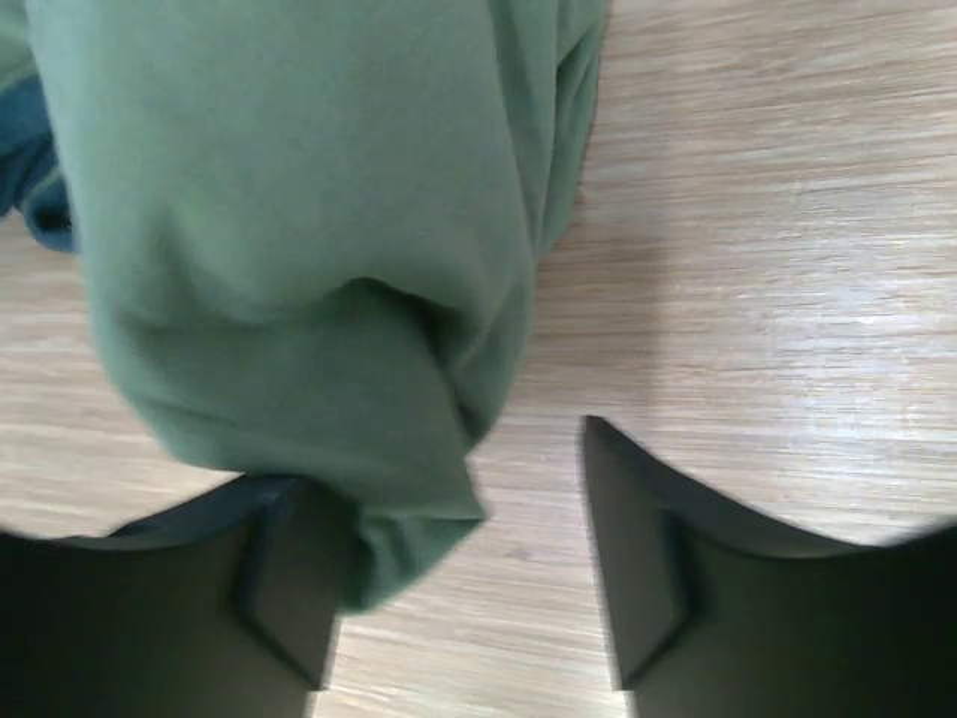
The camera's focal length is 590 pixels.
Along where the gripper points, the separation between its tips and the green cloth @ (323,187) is seven millimetres.
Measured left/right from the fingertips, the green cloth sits twenty-five millimetres left.
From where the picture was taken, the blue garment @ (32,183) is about two hundred seventeen millimetres away.
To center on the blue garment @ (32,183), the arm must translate left.
